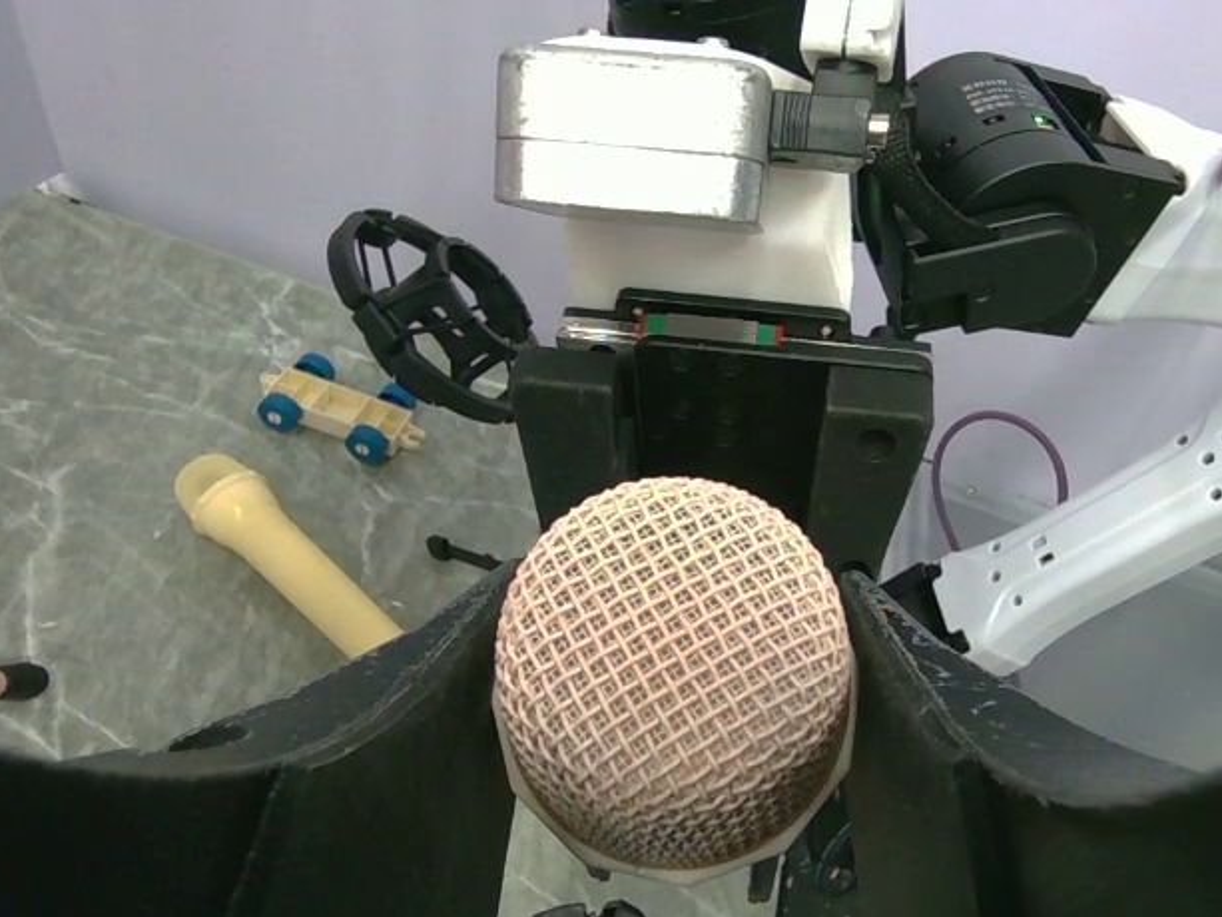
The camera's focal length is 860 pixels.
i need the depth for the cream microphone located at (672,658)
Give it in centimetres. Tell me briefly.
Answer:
Its depth is about 10.5 cm.
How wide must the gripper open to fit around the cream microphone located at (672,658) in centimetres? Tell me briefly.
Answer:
I'd estimate 4.6 cm.
